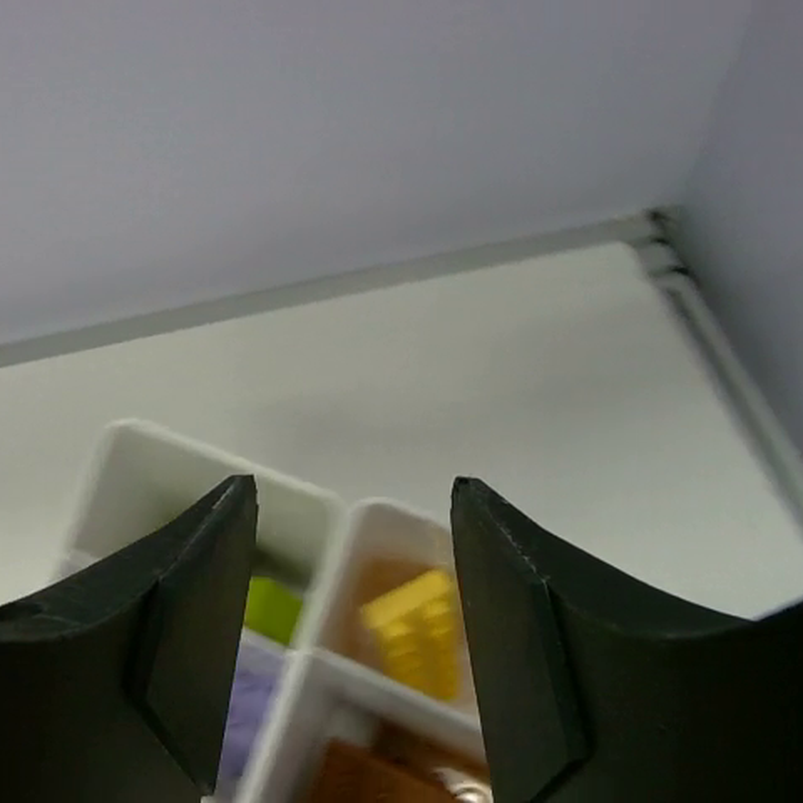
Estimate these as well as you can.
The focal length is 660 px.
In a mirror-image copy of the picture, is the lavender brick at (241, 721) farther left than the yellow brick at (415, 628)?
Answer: no
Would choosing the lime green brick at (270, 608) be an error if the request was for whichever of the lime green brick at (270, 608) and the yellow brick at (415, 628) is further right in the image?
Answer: yes
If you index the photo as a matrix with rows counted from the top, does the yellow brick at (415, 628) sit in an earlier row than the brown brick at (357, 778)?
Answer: yes
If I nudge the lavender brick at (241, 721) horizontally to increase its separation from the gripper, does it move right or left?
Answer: left
